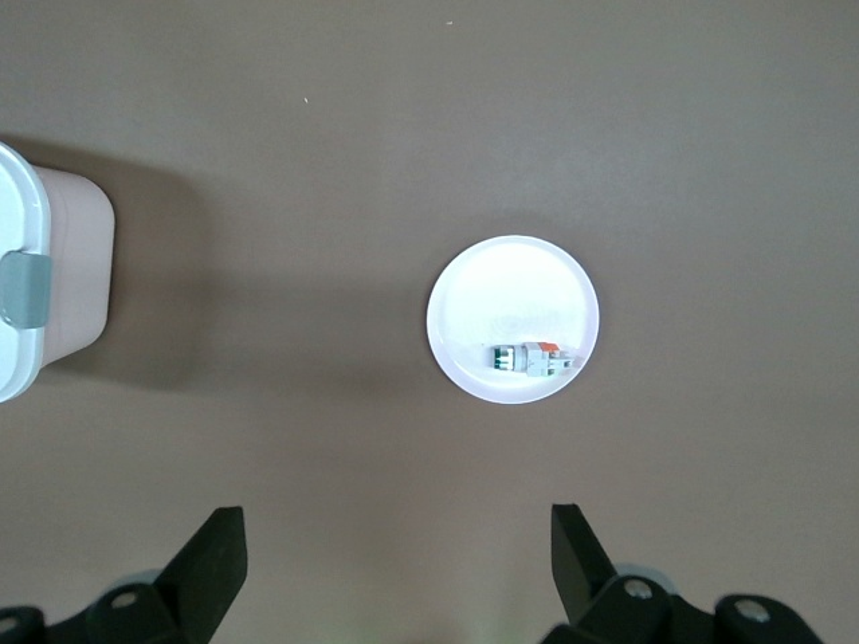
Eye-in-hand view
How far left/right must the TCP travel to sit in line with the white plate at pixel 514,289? right by 10.5 centimetres
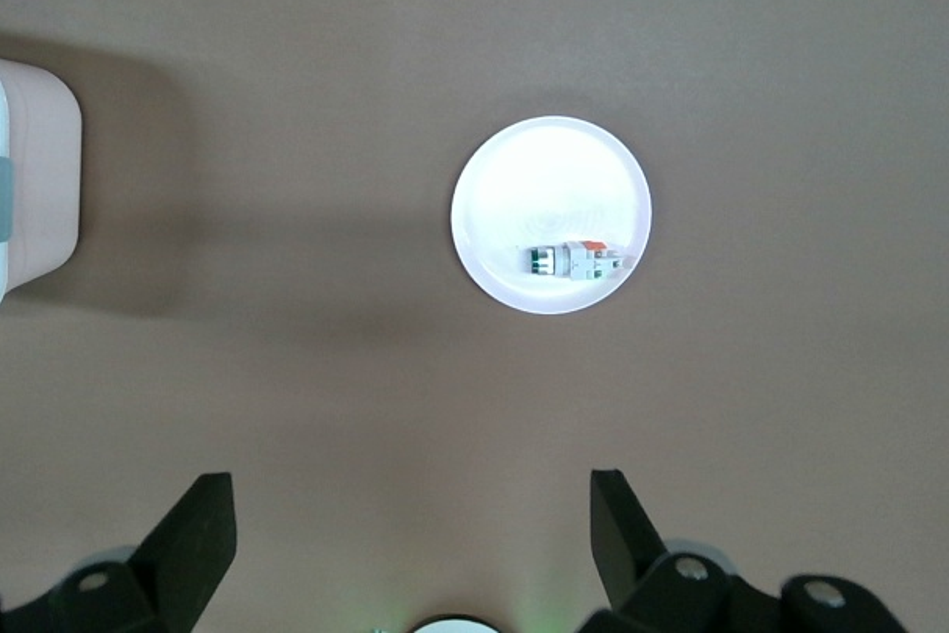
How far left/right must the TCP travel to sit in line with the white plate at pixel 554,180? right by 11.1 centimetres
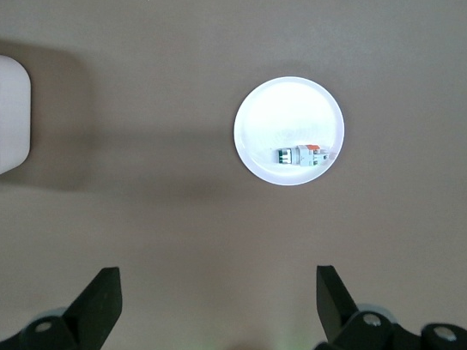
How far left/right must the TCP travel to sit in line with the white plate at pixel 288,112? right by 9.7 centimetres
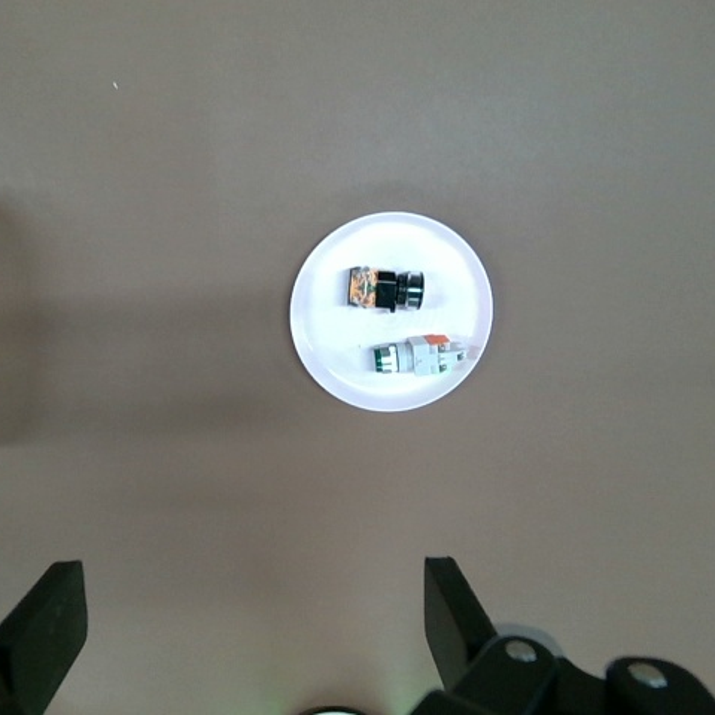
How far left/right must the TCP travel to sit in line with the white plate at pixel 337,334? right by 5.8 centimetres
